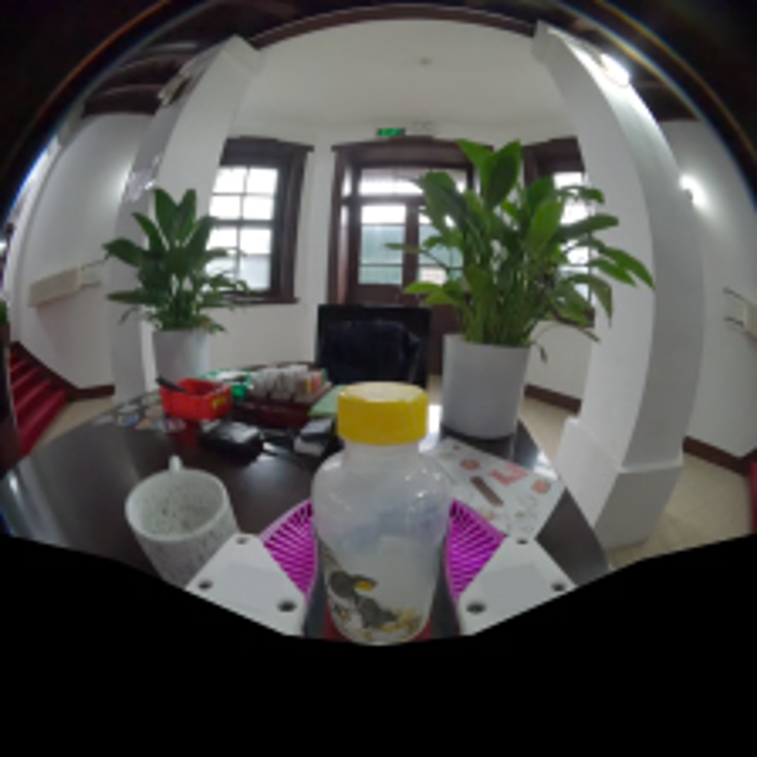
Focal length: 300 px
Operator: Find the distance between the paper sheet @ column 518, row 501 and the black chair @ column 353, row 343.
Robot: 76.8cm
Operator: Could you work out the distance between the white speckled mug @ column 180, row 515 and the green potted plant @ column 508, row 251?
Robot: 58.3cm
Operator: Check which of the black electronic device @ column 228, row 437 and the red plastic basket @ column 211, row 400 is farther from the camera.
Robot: the red plastic basket
